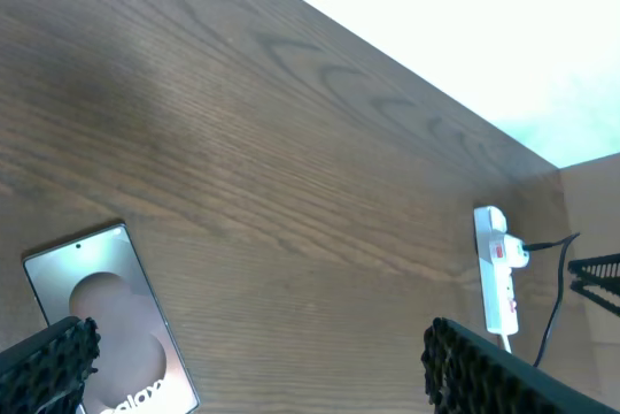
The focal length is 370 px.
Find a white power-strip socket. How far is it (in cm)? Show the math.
Pixel: (502, 253)
Edge pixels: (498, 208), (512, 334)
Span in the image = √((512 - 498)² + (334 - 208)²) = 127 px
Physical span ≈ 20.3 cm
Distance from the camera = focal length · physical span / span in the image = 370 · 20.3 / 127 = 59.1 cm
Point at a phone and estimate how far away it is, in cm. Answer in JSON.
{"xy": [88, 280], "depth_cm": 27.8}
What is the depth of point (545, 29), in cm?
53.6
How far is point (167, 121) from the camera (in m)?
0.354
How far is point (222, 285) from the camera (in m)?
0.348
